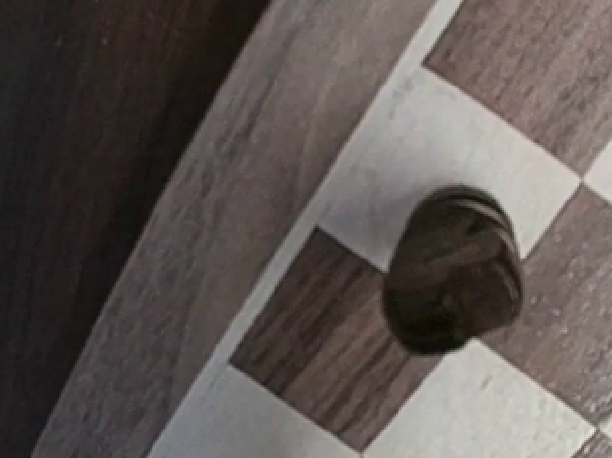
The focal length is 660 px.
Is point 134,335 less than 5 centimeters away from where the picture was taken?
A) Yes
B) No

B)

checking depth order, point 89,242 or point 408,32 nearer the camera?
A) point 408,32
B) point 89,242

A)

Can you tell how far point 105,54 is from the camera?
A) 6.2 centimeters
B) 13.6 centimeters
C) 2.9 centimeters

B)

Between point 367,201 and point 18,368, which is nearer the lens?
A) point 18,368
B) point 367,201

B)

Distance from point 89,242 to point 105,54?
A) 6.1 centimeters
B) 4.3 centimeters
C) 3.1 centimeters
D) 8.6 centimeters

B)

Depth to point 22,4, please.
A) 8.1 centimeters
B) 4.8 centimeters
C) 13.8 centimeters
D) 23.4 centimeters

C)

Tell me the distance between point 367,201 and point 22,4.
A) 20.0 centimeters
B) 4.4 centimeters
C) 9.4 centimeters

C)

